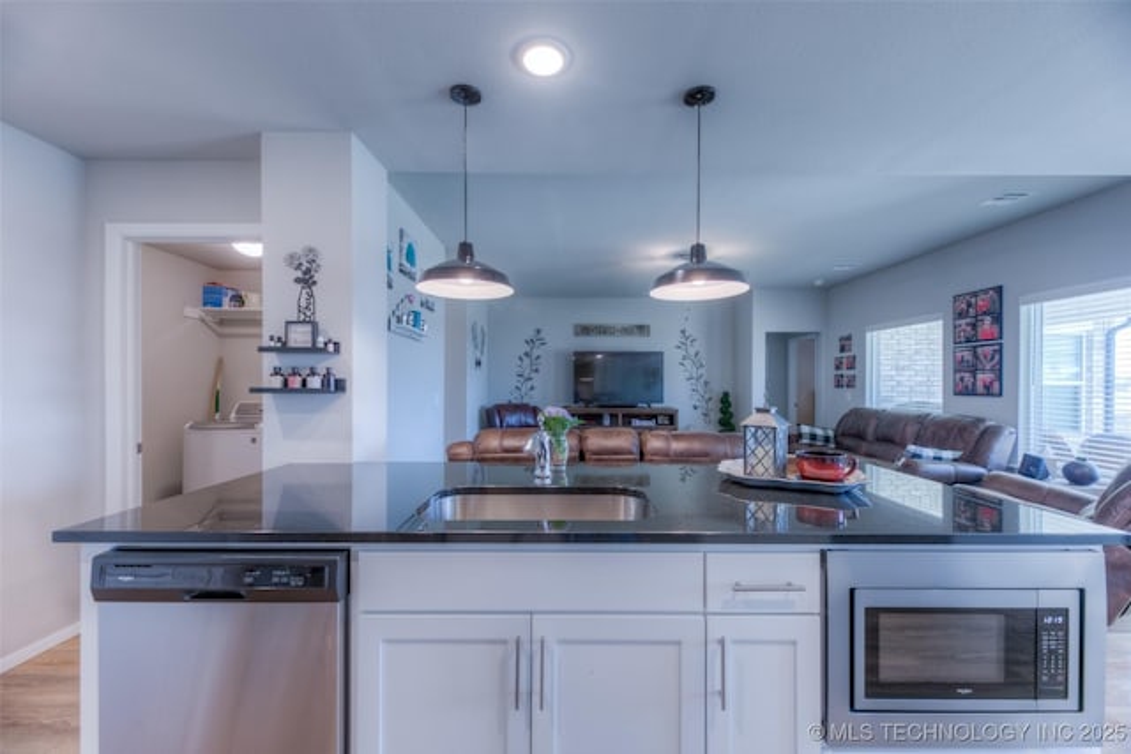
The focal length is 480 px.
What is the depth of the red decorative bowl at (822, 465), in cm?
153.2
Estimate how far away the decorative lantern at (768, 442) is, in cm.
163.4
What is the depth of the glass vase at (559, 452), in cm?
187.7
